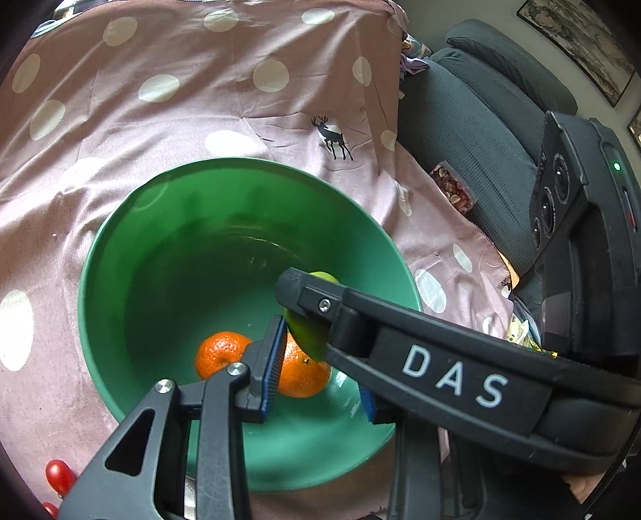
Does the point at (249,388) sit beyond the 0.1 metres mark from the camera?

Nope.

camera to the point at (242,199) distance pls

18.6 centimetres.

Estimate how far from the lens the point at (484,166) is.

47.1 centimetres.

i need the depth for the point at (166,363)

12.5 centimetres.

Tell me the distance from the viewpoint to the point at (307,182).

18.3 centimetres.

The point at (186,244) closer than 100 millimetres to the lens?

Nope.

